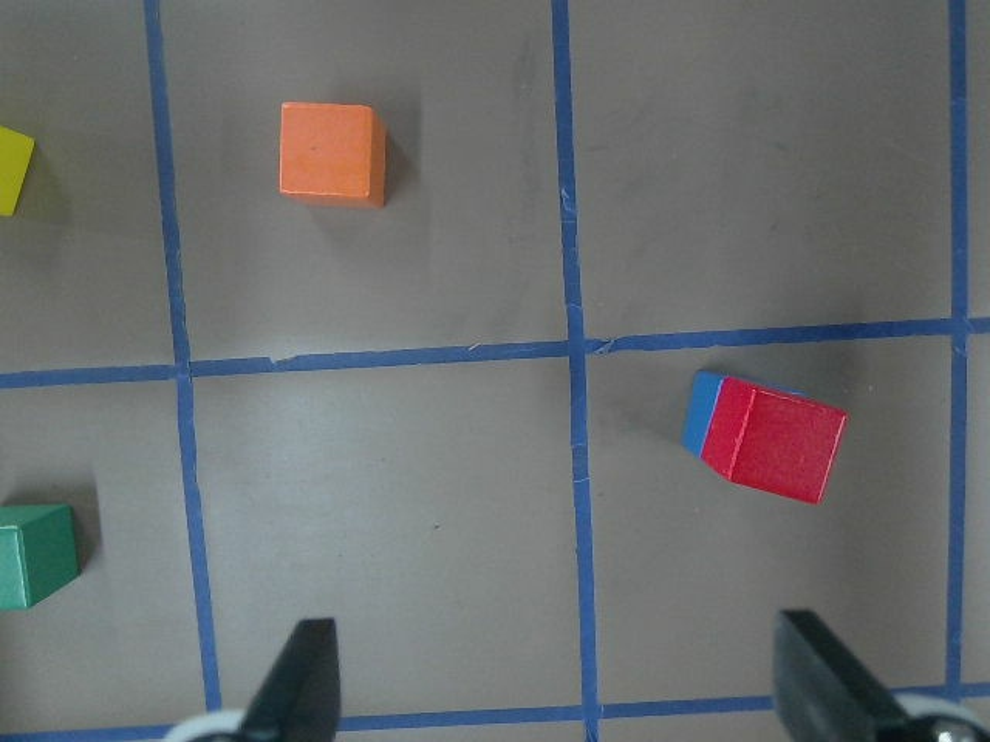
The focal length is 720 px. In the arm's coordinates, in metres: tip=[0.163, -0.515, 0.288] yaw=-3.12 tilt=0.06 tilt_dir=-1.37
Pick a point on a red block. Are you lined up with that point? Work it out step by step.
Red block: pixel (771, 441)
Going straight down, the gripper lands at: (524, 446)
Gap right in the image: about 0.121 m
Gap up in the image: about 0.014 m
Image right, in the arm's axes = (cos(yaw), sin(yaw)) = (cos(-3.12), sin(-3.12)) = (-1.000, -0.022)
Image up, in the arm's axes = (-sin(yaw), cos(yaw)) = (0.022, -1.000)
Move = gap right * image right + gap up * image up = 0.121 * (-1.000, -0.022) + 0.014 * (0.022, -1.000) = (-0.121, -0.017) m
Target = tip + move = (0.163, -0.515) + (-0.121, -0.017) = (0.042, -0.532) m
Distance to move = sqrt((-0.121)^2 + (-0.017)^2) = 0.122 m
Lined up (within 0.02 m)? 0.122 >= 0.02, so no
